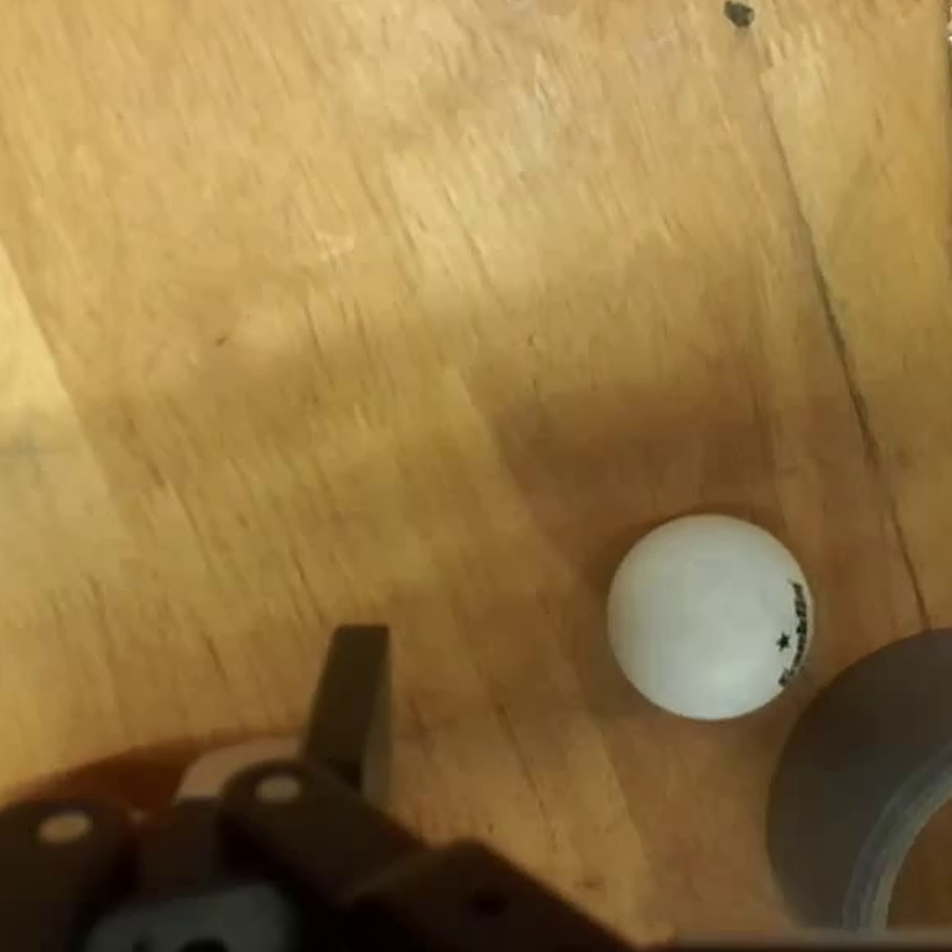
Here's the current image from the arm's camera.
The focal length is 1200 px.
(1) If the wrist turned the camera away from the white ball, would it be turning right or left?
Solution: left
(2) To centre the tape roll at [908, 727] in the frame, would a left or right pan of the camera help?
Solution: right
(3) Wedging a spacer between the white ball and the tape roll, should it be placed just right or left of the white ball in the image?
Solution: right
